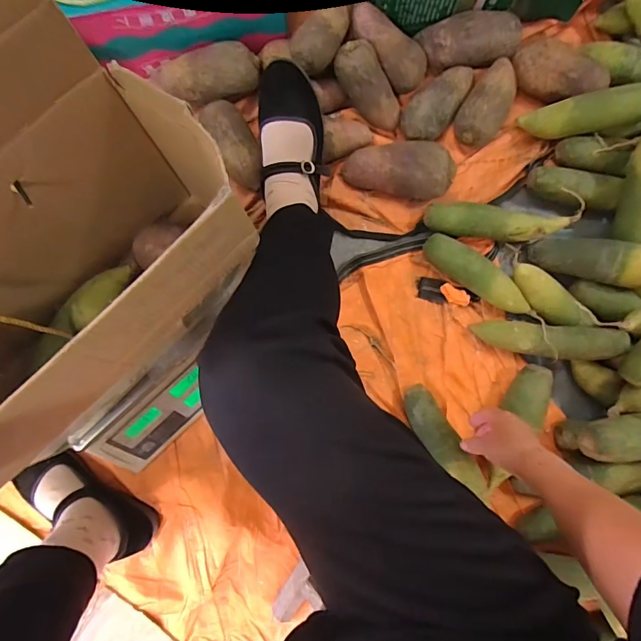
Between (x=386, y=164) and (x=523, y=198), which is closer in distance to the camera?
(x=386, y=164)

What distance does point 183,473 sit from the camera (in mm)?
639

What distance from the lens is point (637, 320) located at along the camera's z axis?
59.6 centimetres

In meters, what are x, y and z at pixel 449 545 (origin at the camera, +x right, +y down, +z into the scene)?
(0.100, 0.175, 0.326)

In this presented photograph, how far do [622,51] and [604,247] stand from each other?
0.336m

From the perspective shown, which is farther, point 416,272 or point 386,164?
point 416,272

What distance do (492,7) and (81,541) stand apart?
995 mm

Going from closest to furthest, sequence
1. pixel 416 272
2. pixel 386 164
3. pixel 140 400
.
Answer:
pixel 140 400 < pixel 386 164 < pixel 416 272

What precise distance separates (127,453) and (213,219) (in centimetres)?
45.0

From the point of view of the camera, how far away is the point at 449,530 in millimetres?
329

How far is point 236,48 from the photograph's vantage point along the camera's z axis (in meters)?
0.619

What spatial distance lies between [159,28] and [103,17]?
7.1cm

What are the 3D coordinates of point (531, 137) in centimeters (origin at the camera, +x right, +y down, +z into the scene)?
(35.8, -31.0, 70.8)

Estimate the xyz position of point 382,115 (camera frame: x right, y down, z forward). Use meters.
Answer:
(0.098, -0.325, 0.662)

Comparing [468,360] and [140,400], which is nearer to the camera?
[140,400]

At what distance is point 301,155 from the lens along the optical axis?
1.876 feet

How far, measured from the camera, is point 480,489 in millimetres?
603

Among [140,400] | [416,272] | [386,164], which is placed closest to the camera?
[140,400]

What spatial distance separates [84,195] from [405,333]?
47.6cm

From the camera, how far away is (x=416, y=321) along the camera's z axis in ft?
2.256

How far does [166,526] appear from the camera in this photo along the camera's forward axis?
2.126 feet

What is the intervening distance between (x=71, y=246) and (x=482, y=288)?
1.829 ft

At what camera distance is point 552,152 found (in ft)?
2.262
